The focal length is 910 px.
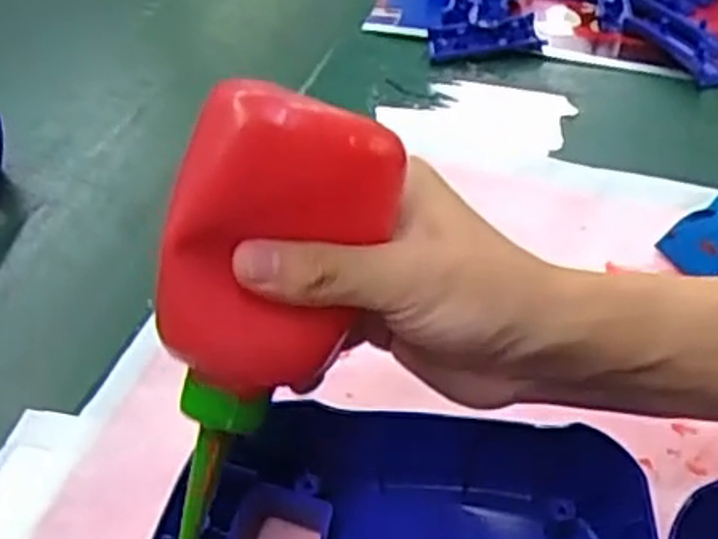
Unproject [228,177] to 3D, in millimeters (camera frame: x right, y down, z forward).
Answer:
(-40, -28, 274)

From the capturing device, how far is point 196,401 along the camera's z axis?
29.5 centimetres

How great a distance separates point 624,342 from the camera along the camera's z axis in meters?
0.314

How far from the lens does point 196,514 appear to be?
31.9 centimetres

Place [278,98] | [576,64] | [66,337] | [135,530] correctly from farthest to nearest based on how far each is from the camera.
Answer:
[576,64] > [66,337] > [135,530] > [278,98]

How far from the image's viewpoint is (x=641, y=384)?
0.324 m

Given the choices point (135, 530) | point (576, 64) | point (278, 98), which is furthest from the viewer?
point (576, 64)

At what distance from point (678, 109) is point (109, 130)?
0.376 m

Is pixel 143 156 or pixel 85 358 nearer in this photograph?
pixel 85 358

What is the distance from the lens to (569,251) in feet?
1.622

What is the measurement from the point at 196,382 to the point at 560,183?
0.312 metres

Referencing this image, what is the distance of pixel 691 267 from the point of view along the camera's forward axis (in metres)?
0.473

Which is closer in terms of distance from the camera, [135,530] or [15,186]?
[135,530]

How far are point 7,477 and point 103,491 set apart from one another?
43 mm

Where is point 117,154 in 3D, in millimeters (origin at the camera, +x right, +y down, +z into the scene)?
(-151, -72, 567)

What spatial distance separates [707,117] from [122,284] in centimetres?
39.0

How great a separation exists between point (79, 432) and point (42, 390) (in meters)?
0.082

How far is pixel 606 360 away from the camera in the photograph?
12.37 inches

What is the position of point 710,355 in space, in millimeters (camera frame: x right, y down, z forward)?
(123, 30, 318)

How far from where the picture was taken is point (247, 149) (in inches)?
10.67

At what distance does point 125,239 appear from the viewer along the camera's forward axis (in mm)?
539

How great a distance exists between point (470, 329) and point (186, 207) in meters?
0.099

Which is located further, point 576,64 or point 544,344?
point 576,64
